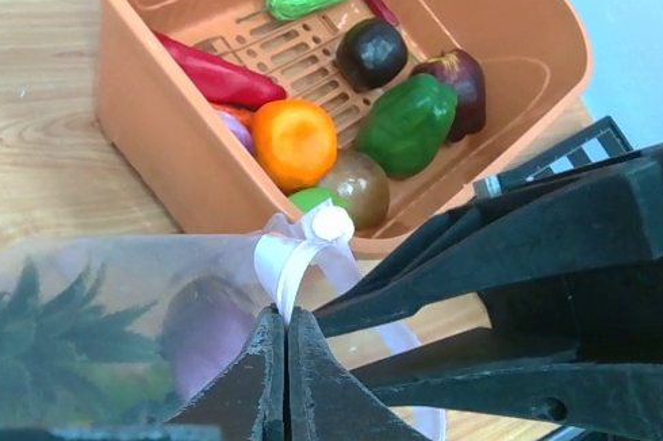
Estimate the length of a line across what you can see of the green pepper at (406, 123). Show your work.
Actual span ≈ 6.7 cm
Edges: (374, 105), (441, 143)
Apparent span = sqrt((441 - 374)^2 + (143 - 105)^2) = 77 px
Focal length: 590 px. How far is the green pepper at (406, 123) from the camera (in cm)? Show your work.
Distance = focal length * actual span / apparent span = 590 * 6.7 / 77 = 51.3 cm
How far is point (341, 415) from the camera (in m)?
0.083
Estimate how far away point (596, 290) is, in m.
0.165
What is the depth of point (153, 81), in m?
0.336
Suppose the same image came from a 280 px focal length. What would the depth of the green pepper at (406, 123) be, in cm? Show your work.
Distance = focal length * actual span / apparent span = 280 * 6.7 / 77 = 24.4 cm
